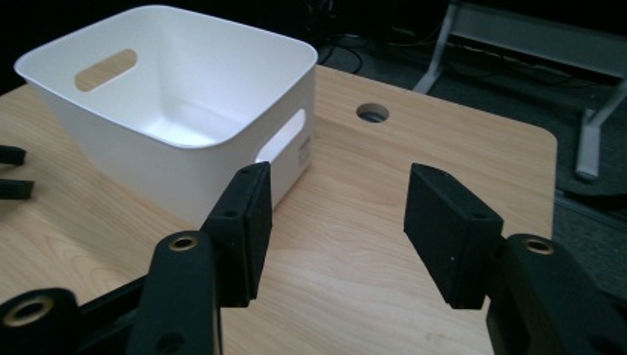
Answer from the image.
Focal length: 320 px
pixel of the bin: column 147, row 161
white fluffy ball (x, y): Not found.
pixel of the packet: Not in this picture.
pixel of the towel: Towel not found.
